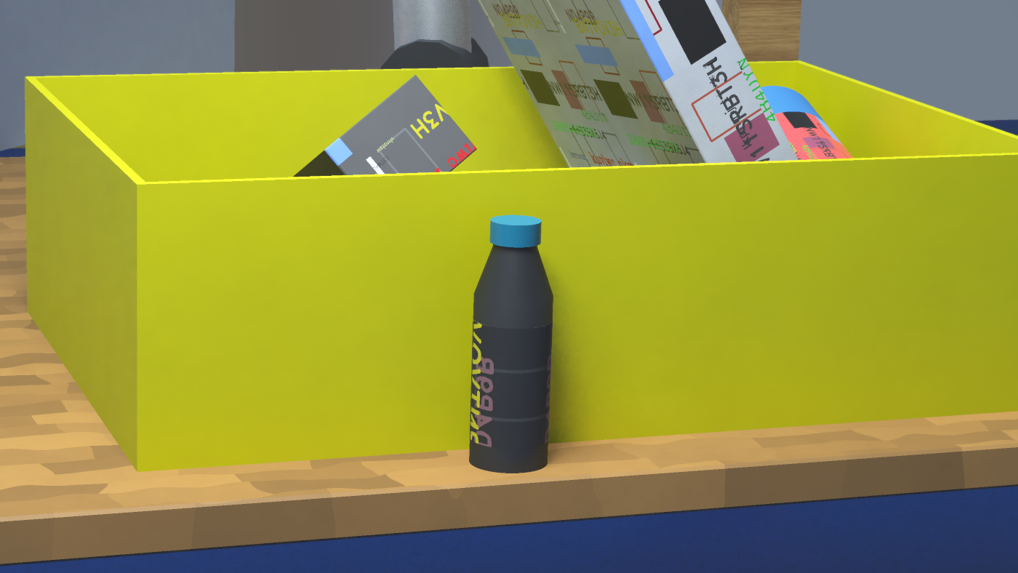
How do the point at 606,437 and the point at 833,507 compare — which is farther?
the point at 833,507

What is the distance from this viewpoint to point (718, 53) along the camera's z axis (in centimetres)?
166.6

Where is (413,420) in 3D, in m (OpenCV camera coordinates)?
(-0.057, 0.080, 1.597)

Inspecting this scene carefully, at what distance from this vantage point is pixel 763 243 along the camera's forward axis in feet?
5.404

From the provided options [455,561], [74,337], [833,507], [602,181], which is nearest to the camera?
[602,181]

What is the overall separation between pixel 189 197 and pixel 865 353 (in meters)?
0.451

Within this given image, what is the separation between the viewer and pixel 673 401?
1.651 metres

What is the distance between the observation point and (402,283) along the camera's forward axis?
1575 mm

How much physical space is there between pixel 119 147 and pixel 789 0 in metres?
1.859

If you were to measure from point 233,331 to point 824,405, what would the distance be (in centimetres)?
38.9

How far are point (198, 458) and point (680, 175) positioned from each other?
33.7 cm

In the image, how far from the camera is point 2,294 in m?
1.963

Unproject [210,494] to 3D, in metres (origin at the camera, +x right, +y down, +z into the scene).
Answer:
(-0.169, 0.118, 1.510)

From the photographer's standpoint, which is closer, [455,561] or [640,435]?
[640,435]

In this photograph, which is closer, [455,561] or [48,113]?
[48,113]

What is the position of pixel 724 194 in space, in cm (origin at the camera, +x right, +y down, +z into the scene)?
(13.2, -5.6, 163.1)

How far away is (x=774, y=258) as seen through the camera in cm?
165.2

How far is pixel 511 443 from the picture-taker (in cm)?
156.3

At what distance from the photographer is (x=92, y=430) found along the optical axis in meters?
1.628

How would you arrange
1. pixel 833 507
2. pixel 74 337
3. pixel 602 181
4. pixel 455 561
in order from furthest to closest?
pixel 833 507 > pixel 455 561 > pixel 74 337 > pixel 602 181

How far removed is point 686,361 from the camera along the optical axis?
5.407 feet

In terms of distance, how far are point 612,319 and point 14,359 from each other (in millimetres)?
425

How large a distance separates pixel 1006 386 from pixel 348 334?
1.467 ft
